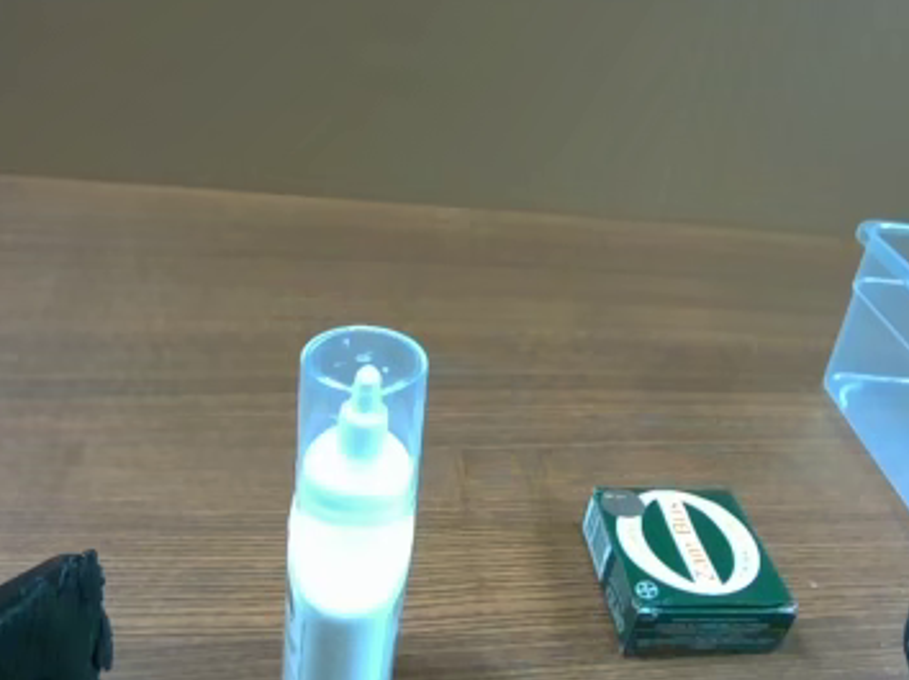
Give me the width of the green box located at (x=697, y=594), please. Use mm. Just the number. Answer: 68
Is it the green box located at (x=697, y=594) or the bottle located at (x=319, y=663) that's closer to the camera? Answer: bottle
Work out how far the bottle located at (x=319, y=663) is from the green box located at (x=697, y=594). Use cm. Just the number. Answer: 15.7
